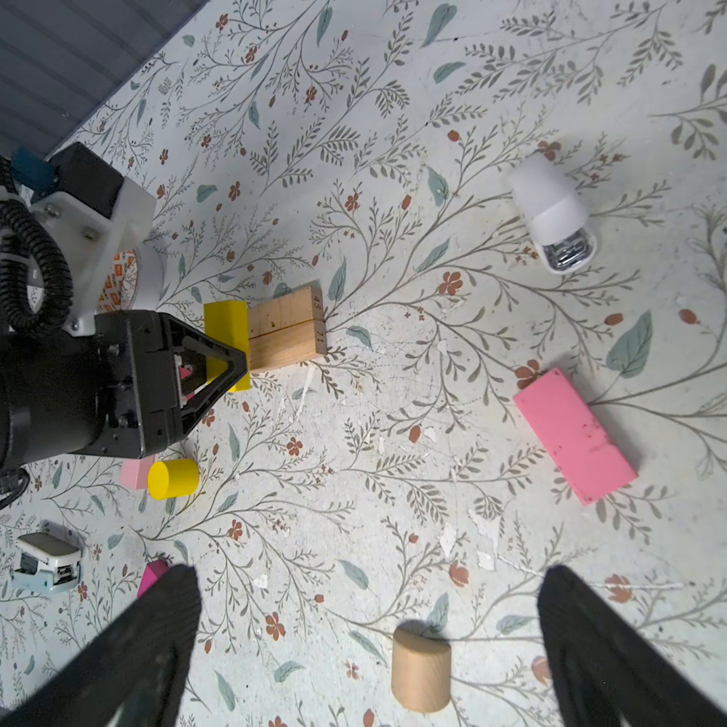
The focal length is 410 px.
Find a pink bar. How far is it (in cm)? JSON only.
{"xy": [586, 455], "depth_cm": 20.0}
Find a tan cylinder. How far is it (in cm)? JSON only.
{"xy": [420, 657], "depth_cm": 22.8}
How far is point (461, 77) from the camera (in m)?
0.280
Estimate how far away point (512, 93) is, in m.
0.259
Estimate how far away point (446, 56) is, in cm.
28.8
